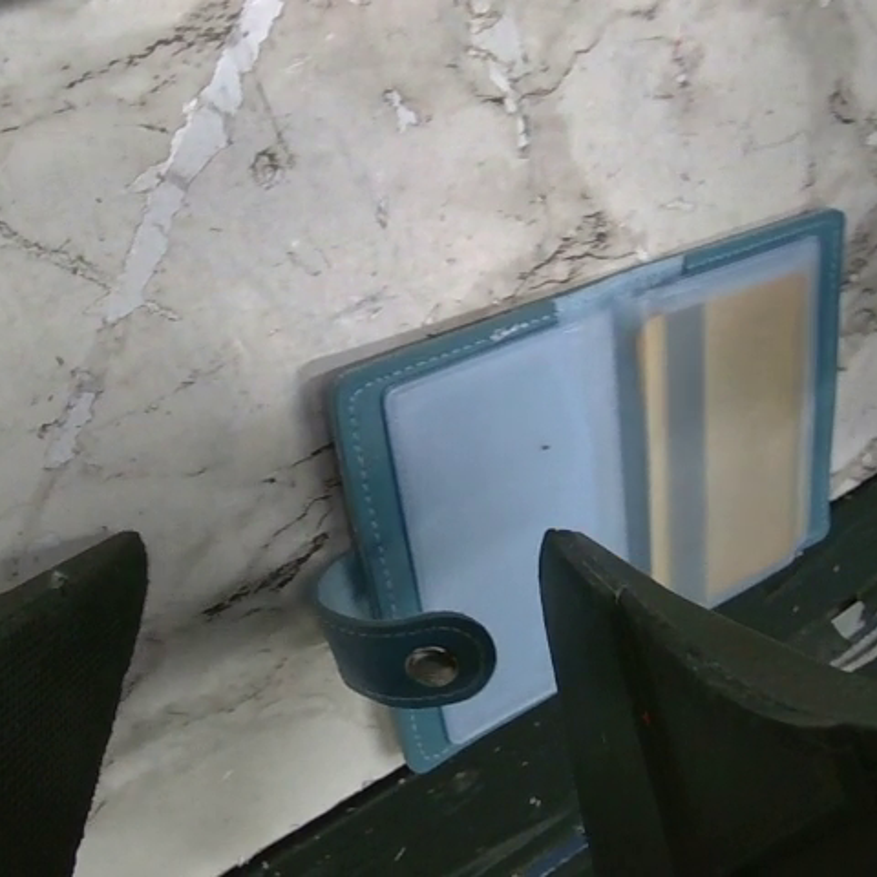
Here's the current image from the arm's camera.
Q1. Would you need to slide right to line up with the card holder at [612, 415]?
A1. Yes.

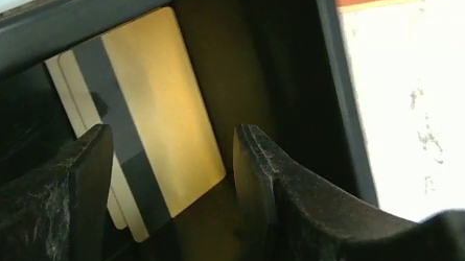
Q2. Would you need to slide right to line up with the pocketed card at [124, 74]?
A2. No.

